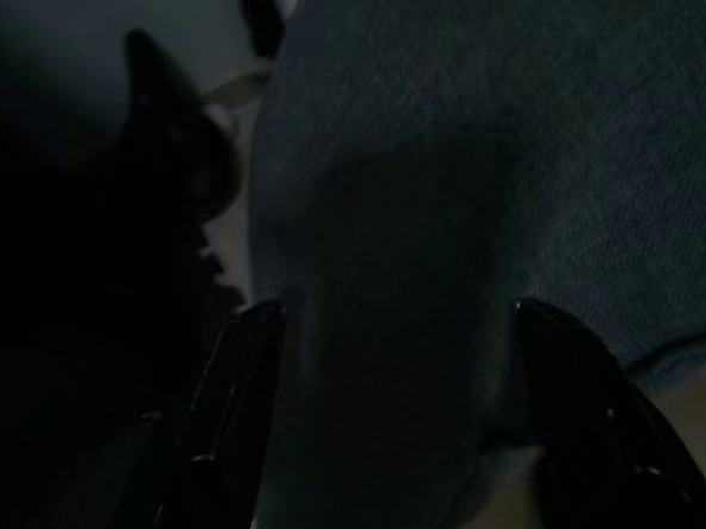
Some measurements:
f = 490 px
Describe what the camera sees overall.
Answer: The scene is very dim. A large piece of dark grey-blue, textured fabric fills much of the view, with black gripper fingers at the lower left and lower right. More black shapes are on the left, and a bit of a tan surface shows at the lower right.
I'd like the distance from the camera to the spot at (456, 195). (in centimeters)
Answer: 10.3
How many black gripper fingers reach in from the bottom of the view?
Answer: Two gripper fingers.
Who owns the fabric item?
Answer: I can't tell from the photo who owns it.
